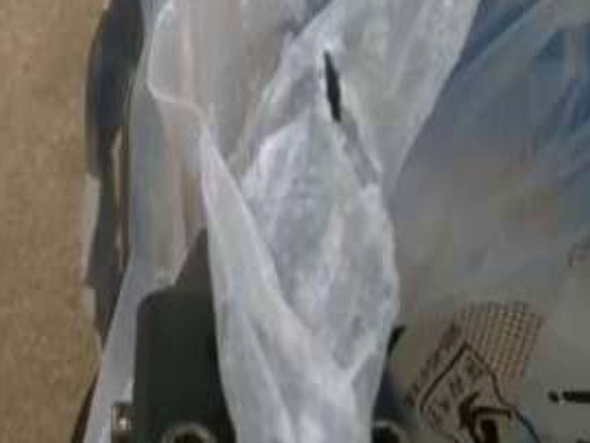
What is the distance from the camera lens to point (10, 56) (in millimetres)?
465

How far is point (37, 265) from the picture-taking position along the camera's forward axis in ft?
1.314

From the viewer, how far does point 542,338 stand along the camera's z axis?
244 millimetres

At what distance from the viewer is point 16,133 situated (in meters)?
0.438

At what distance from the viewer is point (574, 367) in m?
0.247
